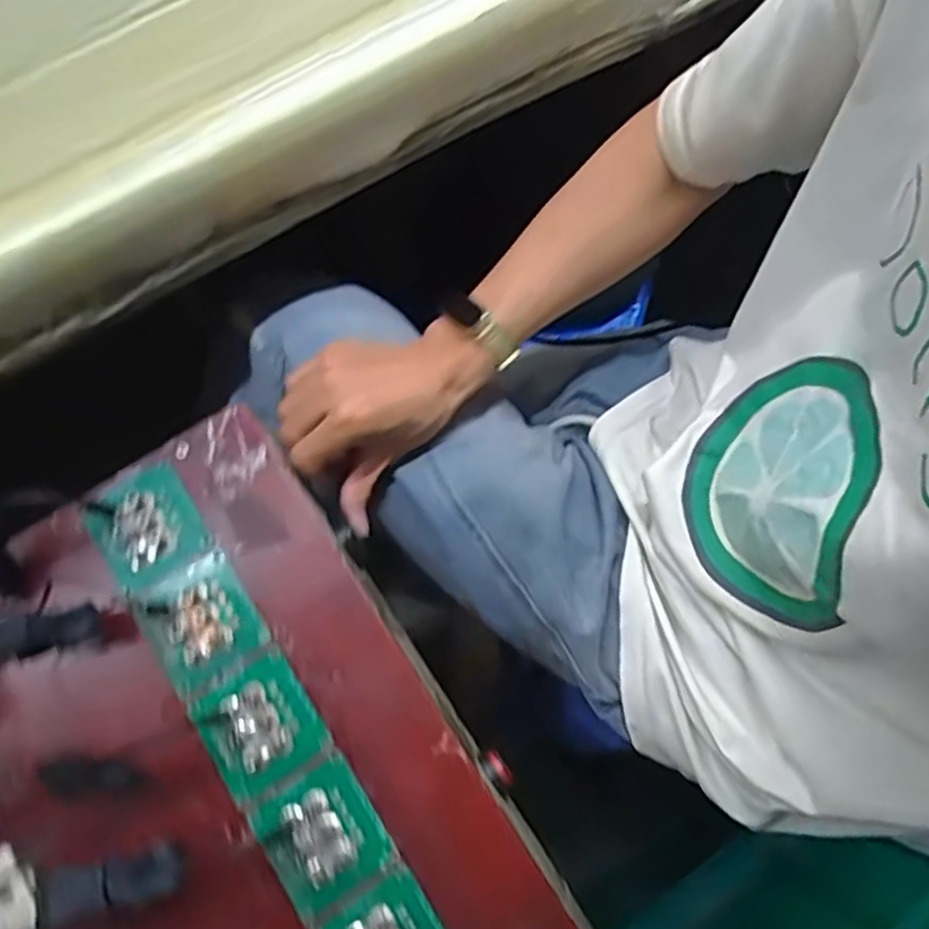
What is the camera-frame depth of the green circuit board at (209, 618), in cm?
43.0
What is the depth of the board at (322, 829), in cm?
40.0
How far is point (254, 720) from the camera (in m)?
0.413
